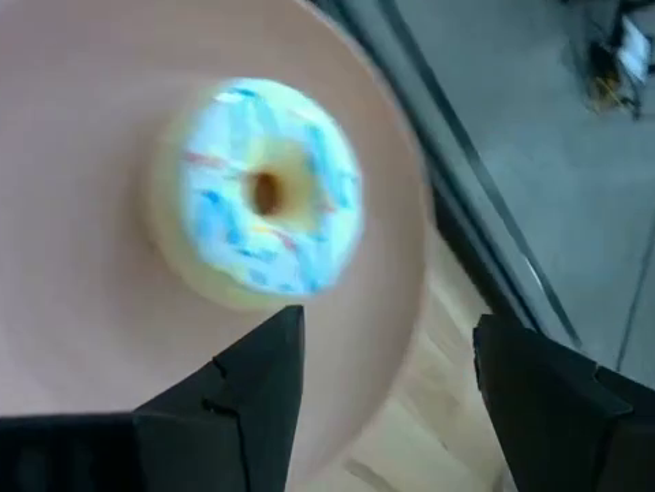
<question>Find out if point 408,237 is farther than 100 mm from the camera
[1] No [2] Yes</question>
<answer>2</answer>
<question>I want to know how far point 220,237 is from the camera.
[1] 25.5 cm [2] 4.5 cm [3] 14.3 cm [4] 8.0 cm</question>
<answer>3</answer>
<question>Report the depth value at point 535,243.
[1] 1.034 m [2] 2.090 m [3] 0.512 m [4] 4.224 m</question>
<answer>2</answer>
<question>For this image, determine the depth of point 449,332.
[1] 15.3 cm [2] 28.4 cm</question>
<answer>2</answer>
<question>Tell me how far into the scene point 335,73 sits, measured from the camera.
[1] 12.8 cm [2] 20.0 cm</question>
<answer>2</answer>
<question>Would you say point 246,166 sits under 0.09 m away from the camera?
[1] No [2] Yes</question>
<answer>1</answer>
